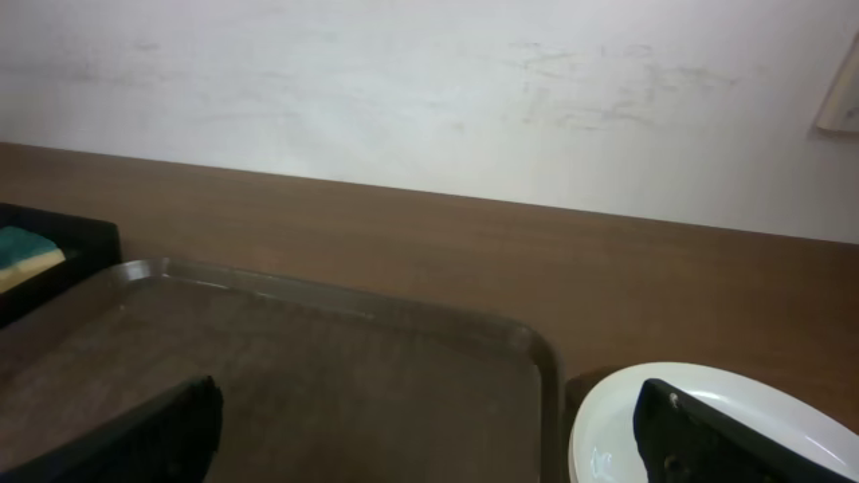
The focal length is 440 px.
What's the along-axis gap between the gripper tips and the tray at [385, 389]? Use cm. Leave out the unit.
16.4
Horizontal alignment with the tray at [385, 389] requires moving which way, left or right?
left
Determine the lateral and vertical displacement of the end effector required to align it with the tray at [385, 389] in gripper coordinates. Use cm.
2.9 left, then 15.3 down
